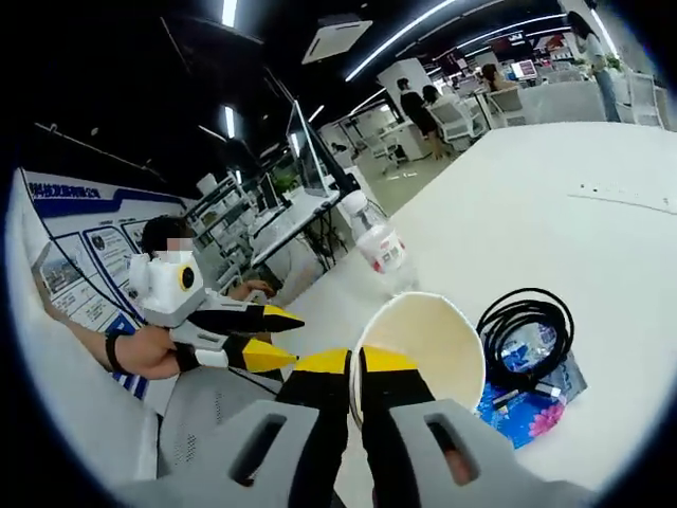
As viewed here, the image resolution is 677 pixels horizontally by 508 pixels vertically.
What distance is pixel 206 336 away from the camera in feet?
0.550

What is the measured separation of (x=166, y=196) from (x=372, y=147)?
482.3 cm

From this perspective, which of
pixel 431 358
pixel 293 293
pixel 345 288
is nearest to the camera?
pixel 431 358

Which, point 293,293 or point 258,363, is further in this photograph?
point 293,293

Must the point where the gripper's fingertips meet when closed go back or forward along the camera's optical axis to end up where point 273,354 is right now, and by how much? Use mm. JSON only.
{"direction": "forward", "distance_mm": 41}

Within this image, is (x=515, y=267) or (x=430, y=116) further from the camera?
(x=430, y=116)

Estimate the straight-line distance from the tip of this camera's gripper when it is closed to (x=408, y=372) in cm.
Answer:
5.4

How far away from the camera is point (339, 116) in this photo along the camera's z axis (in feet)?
15.310

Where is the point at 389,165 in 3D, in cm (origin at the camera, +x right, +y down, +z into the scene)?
(85.5, -171.7, 436.7)

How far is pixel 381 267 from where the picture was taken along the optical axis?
0.975ft

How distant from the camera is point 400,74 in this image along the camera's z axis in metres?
3.781

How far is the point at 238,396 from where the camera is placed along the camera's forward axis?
23.8 centimetres

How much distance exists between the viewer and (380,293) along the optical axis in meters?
0.374

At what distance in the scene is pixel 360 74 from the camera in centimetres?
409.8

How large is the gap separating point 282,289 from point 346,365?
942 millimetres

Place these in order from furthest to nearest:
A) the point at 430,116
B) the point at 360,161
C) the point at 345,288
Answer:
the point at 360,161 → the point at 430,116 → the point at 345,288

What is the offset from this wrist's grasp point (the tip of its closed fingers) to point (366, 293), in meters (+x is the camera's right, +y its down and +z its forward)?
(0.021, 0.026, 0.267)

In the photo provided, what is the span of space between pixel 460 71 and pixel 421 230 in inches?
139.67

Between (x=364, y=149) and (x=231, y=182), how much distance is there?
295.4 centimetres

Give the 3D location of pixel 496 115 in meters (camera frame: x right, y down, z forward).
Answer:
(2.657, -2.380, 2.827)

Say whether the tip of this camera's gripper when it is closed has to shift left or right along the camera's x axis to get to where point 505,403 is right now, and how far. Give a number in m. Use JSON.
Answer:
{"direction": "right", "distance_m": 0.111}

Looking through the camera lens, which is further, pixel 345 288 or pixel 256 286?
pixel 256 286

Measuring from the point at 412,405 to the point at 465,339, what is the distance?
7.3 centimetres

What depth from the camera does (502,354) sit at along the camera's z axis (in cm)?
16.5

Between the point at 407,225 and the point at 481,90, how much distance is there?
3.440 meters

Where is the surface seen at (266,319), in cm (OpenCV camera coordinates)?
(-8.9, 7.7, 22.2)

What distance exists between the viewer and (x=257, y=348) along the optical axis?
169mm
